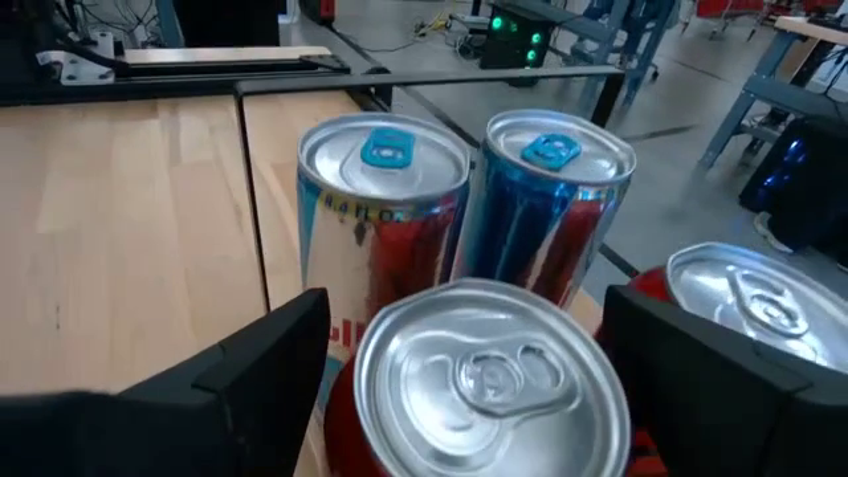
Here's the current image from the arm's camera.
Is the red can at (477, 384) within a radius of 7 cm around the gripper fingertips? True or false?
true
